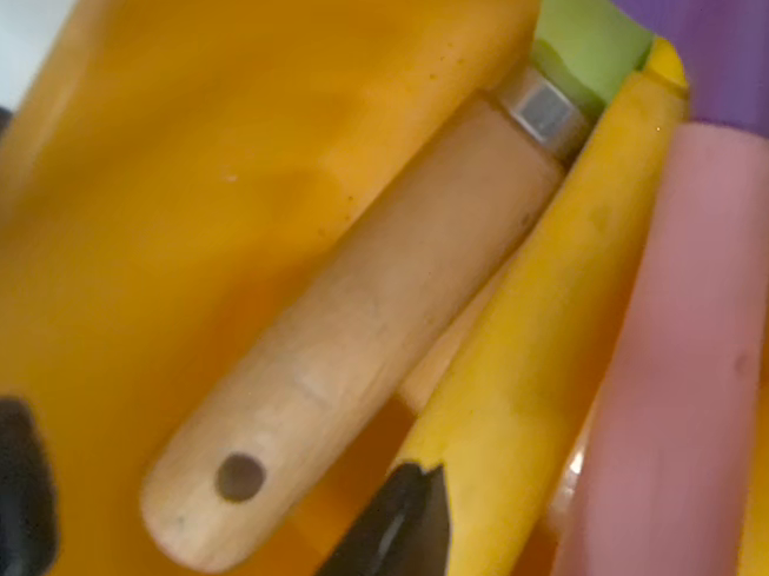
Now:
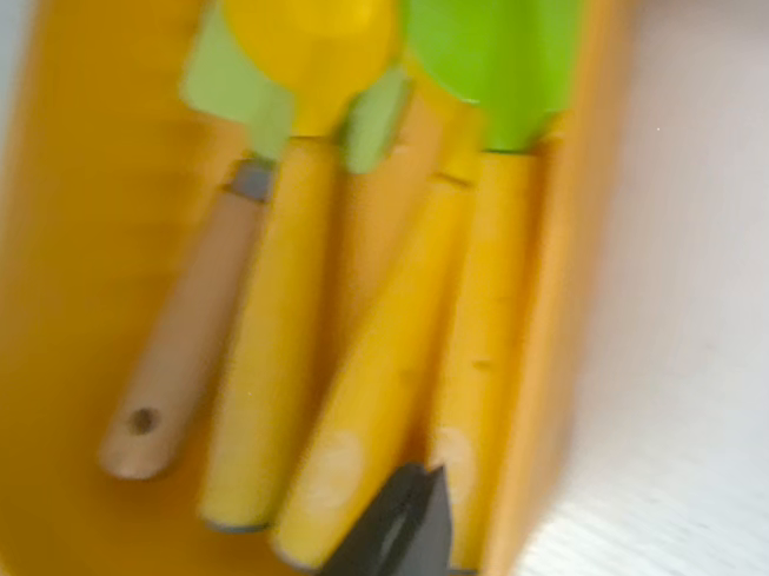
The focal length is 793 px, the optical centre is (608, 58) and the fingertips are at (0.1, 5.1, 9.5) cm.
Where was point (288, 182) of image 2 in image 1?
[606, 149]
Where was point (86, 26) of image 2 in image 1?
out of view
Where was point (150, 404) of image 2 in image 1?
[256, 449]
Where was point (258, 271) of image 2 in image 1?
[515, 287]
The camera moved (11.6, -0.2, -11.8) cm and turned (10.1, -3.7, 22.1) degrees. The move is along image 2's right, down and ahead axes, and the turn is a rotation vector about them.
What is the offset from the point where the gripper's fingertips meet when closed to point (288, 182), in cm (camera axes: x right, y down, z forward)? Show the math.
Match in image 1: (606, 149)
Lens distortion: small
With the camera's turn undone = (606, 149) rotated by (-10.1, 3.7, -22.1) degrees = (720, 276)
Disparity in x = 720 - 288 = 432 px
Pixels from centre = 720 - 608 = 112 px
Depth = (focal length * move right - pixels from centre * move ahead) / disparity = (793 * 11.6 - 112 * (-11.8)) / 432 = (9198.8 - (-1321.6)) / 432 = 10520.4 / 432 = 24.4 cm
Right of the camera ≈ -9.8 cm
Down from the camera ≈ 3.5 cm
Offset = (right, down, depth) - fingertips = (-9.8, 3.5, 24.4) - (0.1, 5.1, 9.5) = (-9.9, -1.6, 14.9) cm
Between the fingers? no
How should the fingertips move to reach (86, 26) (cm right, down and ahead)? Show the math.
Match in image 1: out of view, so can't triangulate
Depth ≈ 22.8 cm
Right of the camera = (x - centre x) * depth / focal length = (86 - 608) * 22.8 / 793 = -15.0 cm
Down from the camera = (y - centre y) * depth / focal length = (26 - 58) * 22.8 / 793 = -0.9 cm
Offset = (right, down, depth) - fingertips = (-15.0, -0.9, 22.8) - (0.1, 5.1, 9.5) = (-15.1, -6.0, 13.3) cm
Between the fingers? no
